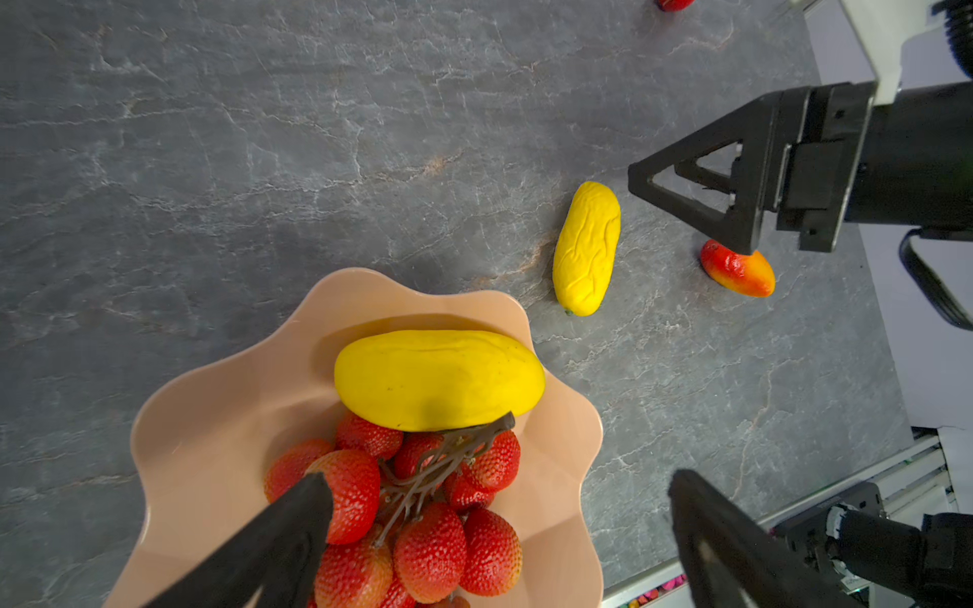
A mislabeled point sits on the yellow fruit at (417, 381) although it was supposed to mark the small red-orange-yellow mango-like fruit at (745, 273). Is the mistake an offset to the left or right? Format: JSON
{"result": "left"}

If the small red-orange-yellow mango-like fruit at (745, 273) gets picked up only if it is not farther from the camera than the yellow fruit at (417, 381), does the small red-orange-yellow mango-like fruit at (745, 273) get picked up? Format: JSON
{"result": "no"}

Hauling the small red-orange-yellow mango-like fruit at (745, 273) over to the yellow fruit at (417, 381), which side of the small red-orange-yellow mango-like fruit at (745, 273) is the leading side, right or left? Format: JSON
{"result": "left"}

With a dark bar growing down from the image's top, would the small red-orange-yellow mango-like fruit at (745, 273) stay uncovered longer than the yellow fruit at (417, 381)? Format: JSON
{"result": "no"}

